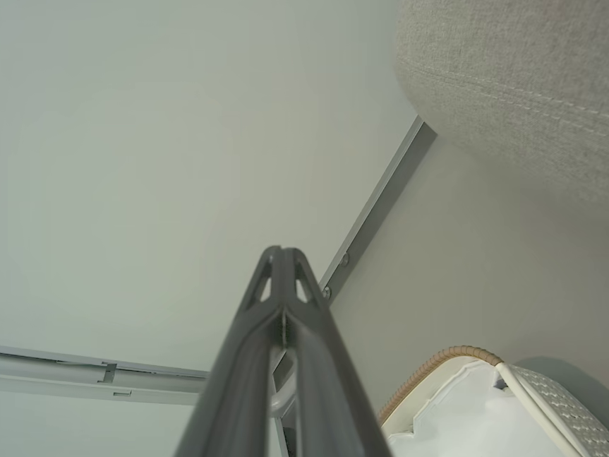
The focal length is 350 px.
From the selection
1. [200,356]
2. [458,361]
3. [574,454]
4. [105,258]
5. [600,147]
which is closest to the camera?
[600,147]

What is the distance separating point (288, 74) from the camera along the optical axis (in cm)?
58.1

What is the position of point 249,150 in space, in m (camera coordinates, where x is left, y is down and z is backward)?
(0.101, -0.142, -0.628)

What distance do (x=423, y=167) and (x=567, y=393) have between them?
477 mm

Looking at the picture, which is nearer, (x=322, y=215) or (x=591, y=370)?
(x=591, y=370)

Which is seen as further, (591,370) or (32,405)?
(32,405)

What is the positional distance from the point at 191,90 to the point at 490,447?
65.3 centimetres

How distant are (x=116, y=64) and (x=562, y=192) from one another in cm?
57.5

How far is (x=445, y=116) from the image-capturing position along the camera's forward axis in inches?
11.81

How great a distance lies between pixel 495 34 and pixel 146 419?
0.83 m

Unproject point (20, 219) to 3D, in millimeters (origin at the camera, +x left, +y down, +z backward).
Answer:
(514, -16, -571)

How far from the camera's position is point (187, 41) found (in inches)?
20.27

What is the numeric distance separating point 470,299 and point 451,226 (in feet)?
0.44

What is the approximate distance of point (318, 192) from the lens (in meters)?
0.71

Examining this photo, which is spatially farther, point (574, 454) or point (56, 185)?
point (56, 185)

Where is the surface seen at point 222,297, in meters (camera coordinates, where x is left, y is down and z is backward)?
(0.189, 0.159, -0.785)

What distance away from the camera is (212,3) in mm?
500

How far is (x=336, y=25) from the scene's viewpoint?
563mm

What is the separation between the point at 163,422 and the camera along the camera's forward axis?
2.297 feet

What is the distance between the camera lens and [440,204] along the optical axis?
26.75 inches

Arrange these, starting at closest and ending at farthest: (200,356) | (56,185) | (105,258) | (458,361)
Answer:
(458,361)
(56,185)
(105,258)
(200,356)

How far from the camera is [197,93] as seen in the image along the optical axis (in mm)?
557

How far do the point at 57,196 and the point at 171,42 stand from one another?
1.097 ft
